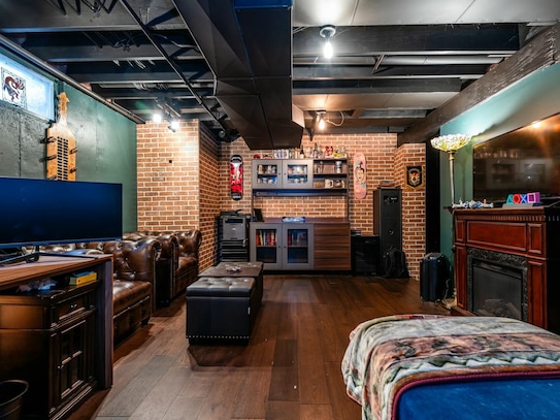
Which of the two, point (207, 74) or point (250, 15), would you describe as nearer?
point (250, 15)

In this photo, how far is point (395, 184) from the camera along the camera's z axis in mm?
5527

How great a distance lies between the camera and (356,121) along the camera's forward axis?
508 centimetres

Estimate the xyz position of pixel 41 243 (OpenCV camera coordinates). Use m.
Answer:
(-1.50, 0.21, 1.81)

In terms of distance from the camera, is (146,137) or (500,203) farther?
(146,137)

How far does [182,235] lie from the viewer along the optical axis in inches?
179

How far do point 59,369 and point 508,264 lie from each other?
3.41 m

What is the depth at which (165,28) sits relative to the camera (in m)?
2.45

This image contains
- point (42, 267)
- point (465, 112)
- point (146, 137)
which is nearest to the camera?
point (42, 267)

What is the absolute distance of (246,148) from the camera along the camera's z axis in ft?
19.7

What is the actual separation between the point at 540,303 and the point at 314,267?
11.5 feet

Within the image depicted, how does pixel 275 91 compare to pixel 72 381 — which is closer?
pixel 72 381

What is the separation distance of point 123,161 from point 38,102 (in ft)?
5.19

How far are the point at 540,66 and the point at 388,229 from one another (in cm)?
323

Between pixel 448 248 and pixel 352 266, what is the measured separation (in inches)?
67.0

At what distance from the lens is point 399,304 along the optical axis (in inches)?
142

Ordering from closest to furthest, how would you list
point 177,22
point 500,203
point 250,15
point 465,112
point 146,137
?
point 250,15, point 177,22, point 500,203, point 465,112, point 146,137

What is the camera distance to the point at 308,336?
2.73 meters

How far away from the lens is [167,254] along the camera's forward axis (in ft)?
12.0

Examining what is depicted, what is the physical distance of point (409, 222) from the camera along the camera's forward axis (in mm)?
5286

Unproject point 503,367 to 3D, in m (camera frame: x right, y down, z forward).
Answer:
(0.80, 0.56, 0.99)

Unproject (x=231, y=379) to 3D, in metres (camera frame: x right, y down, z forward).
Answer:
(-0.35, 1.22, 2.04)

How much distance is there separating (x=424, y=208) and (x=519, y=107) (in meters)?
2.67
